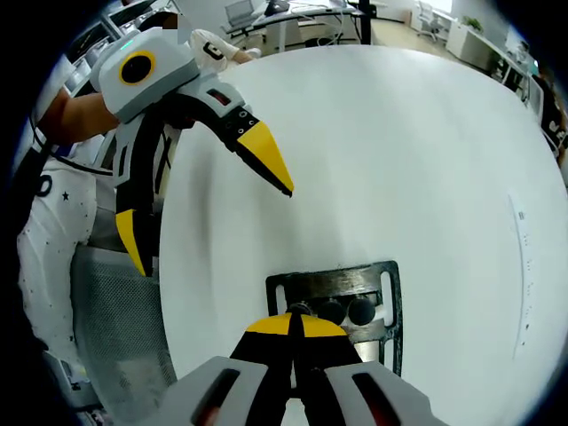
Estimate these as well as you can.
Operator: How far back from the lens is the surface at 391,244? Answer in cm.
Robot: ~17.8 cm.
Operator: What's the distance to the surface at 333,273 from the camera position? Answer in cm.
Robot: ~14.6 cm.
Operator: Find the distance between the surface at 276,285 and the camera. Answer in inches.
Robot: ~7.4 in.
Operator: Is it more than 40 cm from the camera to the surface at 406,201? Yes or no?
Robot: No.
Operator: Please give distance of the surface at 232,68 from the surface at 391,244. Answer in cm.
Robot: ~53.0 cm.
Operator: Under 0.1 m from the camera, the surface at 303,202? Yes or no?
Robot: No.
